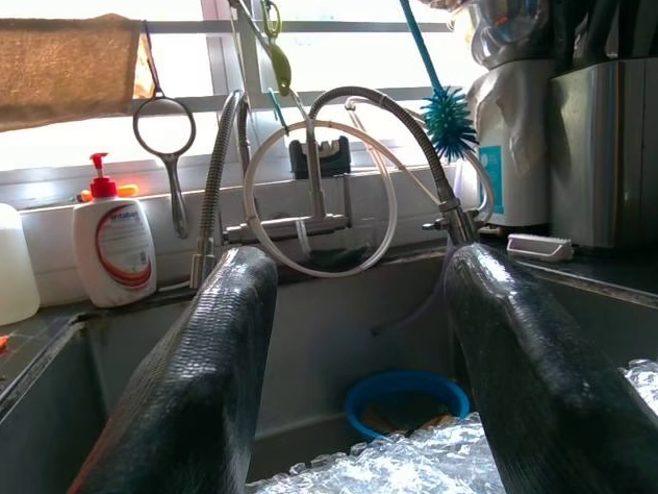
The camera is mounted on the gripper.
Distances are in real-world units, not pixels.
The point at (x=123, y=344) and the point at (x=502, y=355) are 547 mm apart.
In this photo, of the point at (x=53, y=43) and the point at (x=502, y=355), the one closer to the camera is the point at (x=502, y=355).
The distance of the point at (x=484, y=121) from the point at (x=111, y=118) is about 528 mm.
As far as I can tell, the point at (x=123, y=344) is 523 mm from the camera.
